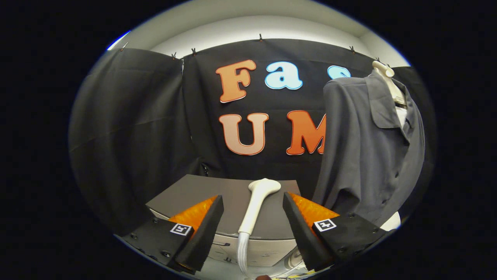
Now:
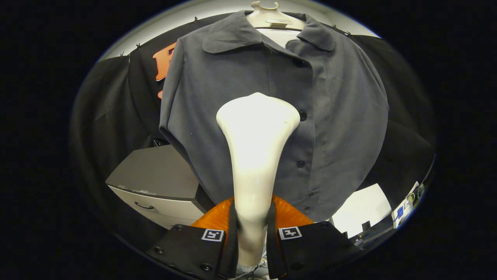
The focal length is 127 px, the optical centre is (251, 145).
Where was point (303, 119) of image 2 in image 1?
[395, 174]
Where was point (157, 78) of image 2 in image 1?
[221, 99]
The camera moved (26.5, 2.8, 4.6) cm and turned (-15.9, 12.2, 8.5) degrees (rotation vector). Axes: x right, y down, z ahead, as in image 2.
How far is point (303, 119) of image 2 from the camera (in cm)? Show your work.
Same point in image 1: (395, 174)
Lens distortion: too large to triangulate
Depth by eye ≈ 18.3 cm
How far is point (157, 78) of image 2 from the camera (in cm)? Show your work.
Same point in image 1: (221, 99)
Lens distortion: too large to triangulate
Depth by eye ≈ 65.0 cm
